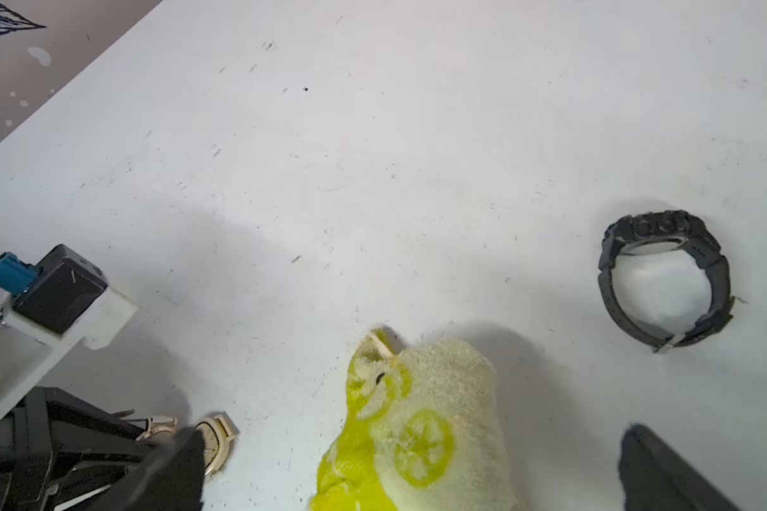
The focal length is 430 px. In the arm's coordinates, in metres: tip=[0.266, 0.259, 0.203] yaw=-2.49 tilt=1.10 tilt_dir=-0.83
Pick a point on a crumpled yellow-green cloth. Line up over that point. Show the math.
Crumpled yellow-green cloth: at (420, 454)
Where the gripper would land: (460, 490)
Offset right in the image ≈ -0.017 m
Offset up in the image ≈ 0.013 m
Image right, in the arm's axes = (cos(yaw), sin(yaw)) = (cos(-2.49), sin(-2.49)) = (-0.795, -0.606)
Image up, in the arm's axes = (-sin(yaw), cos(yaw)) = (0.606, -0.795)
Move = offset right × image right + offset up × image up = -0.017 × (-0.795, -0.606) + 0.013 × (0.606, -0.795) = (0.021, 0.000) m
Target = tip + move = (0.266, 0.259) + (0.021, 0.000) = (0.287, 0.259) m
Length of the move = √(0.021² + 0.000²) = 0.021 m
Lined up to begin with (within 0.02 m)? 0.021 ≥ 0.02, so no
